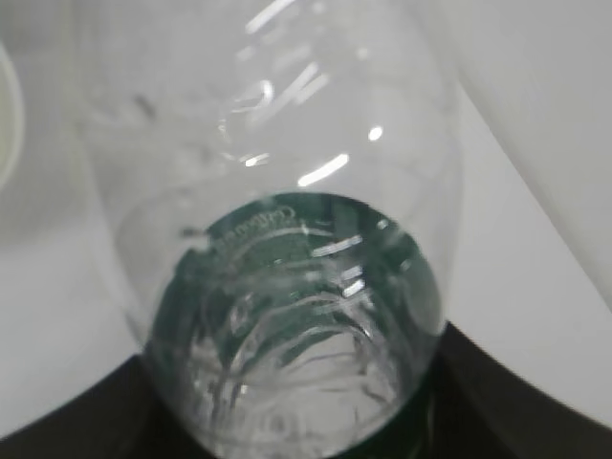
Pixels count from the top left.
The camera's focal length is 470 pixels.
<question>What's the straight distance from the point at <2, 366> over to the point at <17, 389> in cm?</question>
<answer>Approximately 1.2 cm.</answer>
<question>Let me know the depth of the point at <17, 389>. In cm, please.</question>
<answer>Looks like 21.3 cm.</answer>
<question>Depth estimate for the point at <2, 366>, please. In cm, please.</question>
<answer>Maybe 21.1 cm.</answer>
